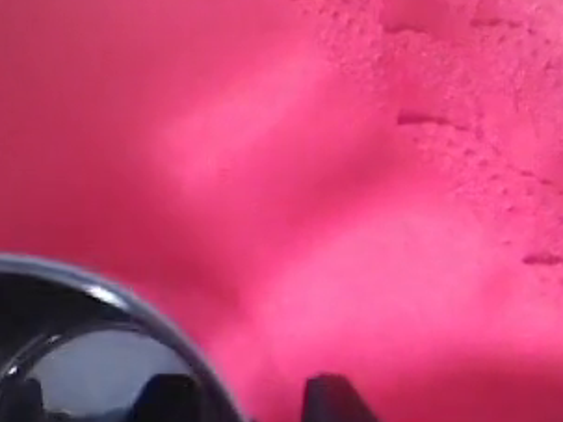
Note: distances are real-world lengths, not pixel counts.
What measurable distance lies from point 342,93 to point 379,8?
19 mm

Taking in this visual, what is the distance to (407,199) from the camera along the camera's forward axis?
0.593 ft

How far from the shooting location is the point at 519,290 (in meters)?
0.17

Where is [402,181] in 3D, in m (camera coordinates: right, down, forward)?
(0.024, -0.006, 0.182)

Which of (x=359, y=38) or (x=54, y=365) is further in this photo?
(x=359, y=38)

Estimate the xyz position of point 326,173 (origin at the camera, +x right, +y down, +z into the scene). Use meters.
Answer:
(0.009, -0.008, 0.184)

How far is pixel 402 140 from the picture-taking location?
0.18 metres

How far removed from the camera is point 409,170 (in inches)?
7.16

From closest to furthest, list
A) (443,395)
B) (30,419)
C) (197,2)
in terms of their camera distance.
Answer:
(30,419) < (443,395) < (197,2)

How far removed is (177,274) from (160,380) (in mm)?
71

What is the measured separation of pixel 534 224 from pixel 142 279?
0.08 m

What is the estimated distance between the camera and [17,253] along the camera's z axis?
0.19 m

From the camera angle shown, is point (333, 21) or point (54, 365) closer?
point (54, 365)

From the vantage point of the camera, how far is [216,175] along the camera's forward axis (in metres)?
0.19

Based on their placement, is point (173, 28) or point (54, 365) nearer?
point (54, 365)

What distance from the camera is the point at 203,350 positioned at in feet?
0.58

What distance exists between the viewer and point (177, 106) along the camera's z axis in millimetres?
191

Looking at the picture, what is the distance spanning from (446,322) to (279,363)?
1.30 inches

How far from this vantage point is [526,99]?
0.18 m

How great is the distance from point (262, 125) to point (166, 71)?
0.02 meters

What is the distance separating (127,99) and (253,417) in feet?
0.23

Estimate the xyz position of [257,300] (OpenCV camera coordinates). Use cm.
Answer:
(-0.5, 1.8, 18.1)

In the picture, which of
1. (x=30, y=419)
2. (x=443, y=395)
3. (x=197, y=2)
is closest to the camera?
(x=30, y=419)
